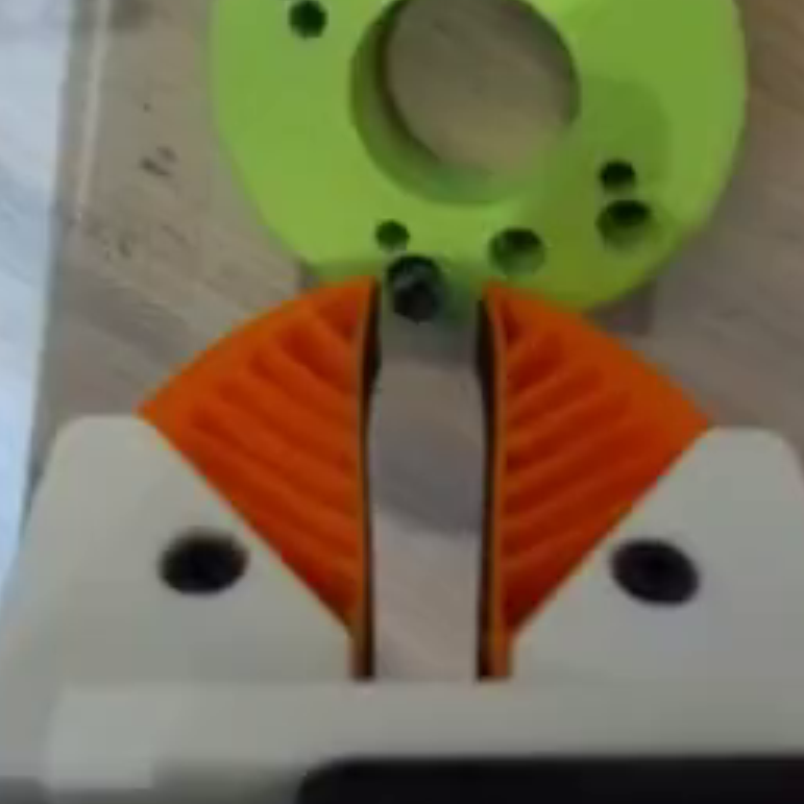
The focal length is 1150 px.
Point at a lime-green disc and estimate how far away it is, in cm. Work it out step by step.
Pixel: (636, 14)
Edges: (209, 16), (746, 81)
Apparent span = √((746 − 209)² + (81 − 16)²) = 541 px
Physical span ≈ 9.0 cm
Distance = focal length × physical span / apparent span = 1150 × 9.0 / 541 = 19.1 cm
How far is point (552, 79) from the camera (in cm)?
19.8
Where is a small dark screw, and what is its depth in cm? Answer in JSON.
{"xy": [414, 286], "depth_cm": 20.0}
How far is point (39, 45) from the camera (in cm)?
22.4
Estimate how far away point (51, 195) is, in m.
0.236
